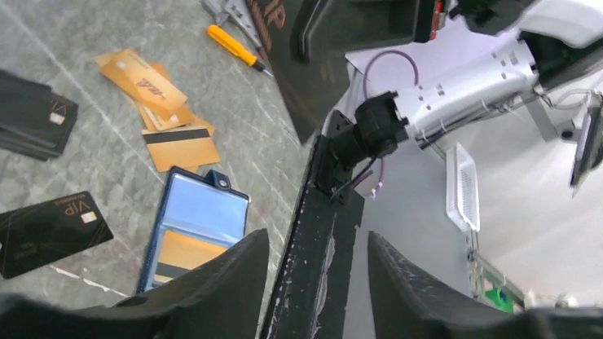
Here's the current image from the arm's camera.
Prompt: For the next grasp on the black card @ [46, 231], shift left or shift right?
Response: Left

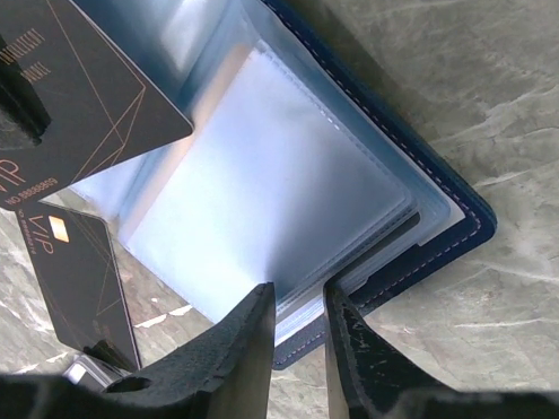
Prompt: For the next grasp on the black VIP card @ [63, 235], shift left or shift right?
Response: Left

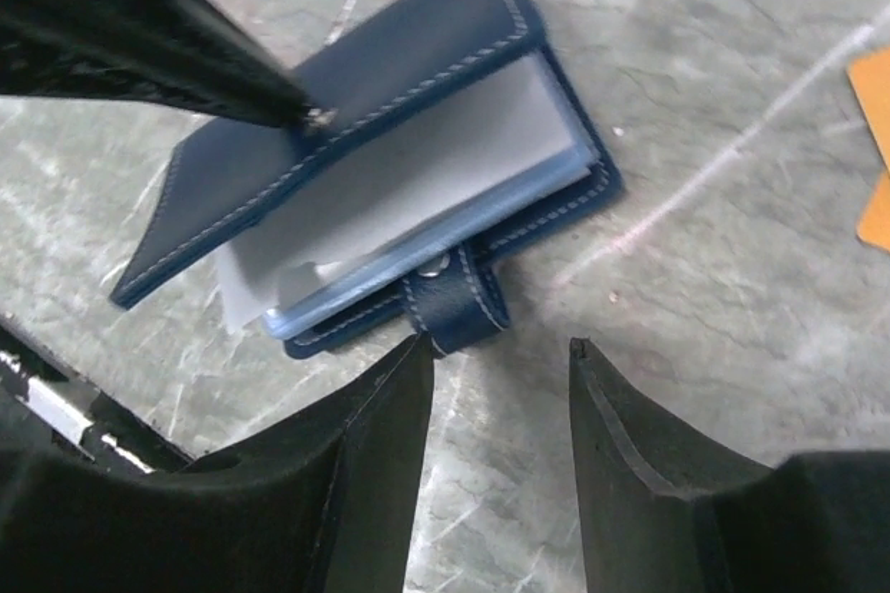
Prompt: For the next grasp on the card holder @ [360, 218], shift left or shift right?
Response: Left

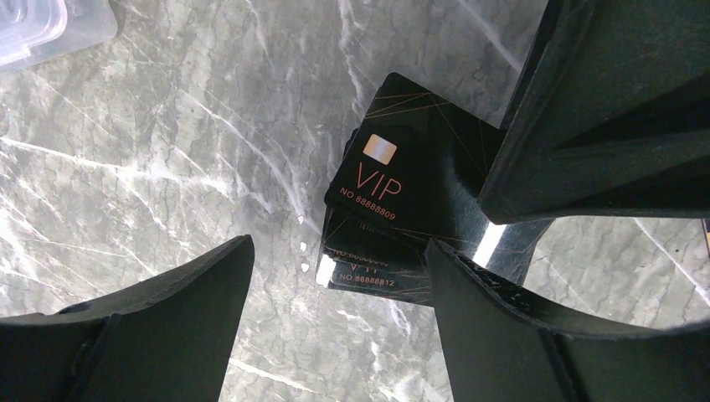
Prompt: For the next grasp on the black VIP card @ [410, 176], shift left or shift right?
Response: Right

